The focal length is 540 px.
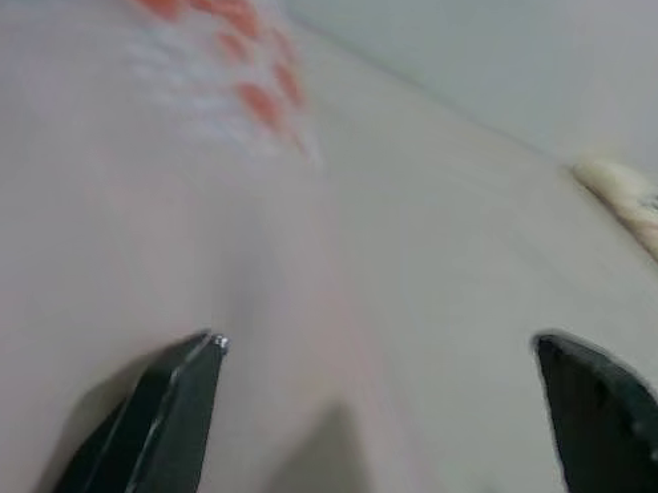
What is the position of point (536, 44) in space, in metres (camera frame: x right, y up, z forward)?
(0.344, 0.336, 0.895)

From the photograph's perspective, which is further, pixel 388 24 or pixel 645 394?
pixel 388 24

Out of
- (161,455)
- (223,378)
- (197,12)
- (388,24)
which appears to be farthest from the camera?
(388,24)

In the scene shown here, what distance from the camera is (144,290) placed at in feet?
0.353

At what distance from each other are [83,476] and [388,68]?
90.1 cm

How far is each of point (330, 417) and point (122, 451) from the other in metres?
0.068

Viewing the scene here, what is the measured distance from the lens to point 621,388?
0.082 metres

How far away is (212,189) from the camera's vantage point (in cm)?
14.0

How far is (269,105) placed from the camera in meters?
0.213

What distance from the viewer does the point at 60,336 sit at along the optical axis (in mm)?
91

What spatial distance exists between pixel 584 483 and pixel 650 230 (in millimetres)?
923

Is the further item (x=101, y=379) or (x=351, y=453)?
(x=351, y=453)

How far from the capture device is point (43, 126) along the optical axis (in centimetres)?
11.5

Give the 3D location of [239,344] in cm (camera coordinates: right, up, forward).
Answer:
(-2.0, -2.2, 11.9)

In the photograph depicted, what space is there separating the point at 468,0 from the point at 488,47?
80 mm

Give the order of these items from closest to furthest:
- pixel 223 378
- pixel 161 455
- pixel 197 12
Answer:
pixel 161 455 < pixel 223 378 < pixel 197 12

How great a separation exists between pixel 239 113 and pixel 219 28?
2.50 inches

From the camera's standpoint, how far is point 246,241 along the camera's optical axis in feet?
0.451

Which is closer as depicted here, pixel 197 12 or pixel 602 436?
pixel 602 436

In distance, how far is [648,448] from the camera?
7.1 cm

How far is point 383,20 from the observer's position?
87.0cm

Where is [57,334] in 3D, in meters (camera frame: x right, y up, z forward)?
(-0.046, -0.015, 0.091)

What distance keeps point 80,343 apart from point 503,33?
0.935 metres
